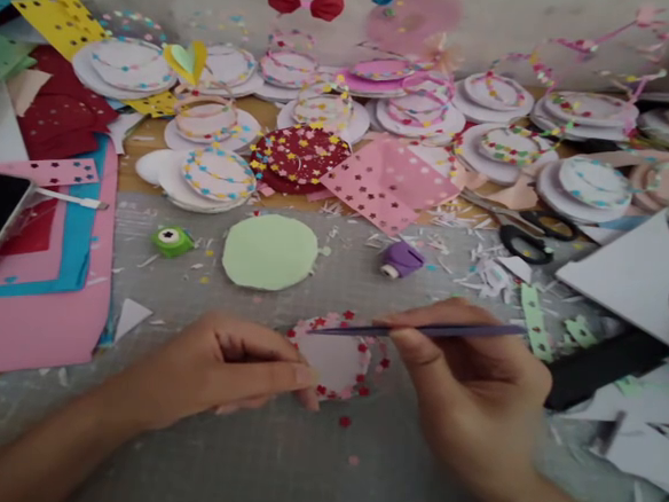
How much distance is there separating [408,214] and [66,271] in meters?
0.292

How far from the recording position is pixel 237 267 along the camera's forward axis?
11.25 inches

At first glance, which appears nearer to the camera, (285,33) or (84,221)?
(84,221)

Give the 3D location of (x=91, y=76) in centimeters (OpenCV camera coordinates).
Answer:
(-24.8, -23.6, 31.4)

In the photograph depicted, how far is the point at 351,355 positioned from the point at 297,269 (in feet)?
0.294

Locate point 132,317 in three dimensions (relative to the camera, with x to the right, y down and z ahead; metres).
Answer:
(-0.154, 0.066, 0.268)

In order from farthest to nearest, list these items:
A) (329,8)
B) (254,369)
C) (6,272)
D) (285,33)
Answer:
1. (285,33)
2. (329,8)
3. (6,272)
4. (254,369)

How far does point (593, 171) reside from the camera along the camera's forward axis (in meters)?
0.355

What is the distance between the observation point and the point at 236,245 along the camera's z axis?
29.3 cm

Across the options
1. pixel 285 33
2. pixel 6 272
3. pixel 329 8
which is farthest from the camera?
pixel 285 33

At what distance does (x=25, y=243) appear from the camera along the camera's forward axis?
0.277m

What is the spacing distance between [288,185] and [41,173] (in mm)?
224

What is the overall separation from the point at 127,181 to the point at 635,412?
18.10 inches

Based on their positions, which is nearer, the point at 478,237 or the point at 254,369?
the point at 254,369

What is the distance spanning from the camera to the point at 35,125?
296 mm

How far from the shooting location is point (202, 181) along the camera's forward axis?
0.289m

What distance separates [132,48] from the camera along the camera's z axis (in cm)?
31.6

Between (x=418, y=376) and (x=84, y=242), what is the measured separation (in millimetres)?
280

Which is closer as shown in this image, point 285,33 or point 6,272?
point 6,272

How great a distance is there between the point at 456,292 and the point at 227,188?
22.1 cm

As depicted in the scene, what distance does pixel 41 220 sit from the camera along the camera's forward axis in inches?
11.26

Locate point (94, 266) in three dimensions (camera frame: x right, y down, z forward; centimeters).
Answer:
(-19.8, 1.7, 28.0)

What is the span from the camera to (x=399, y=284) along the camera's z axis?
0.317 metres
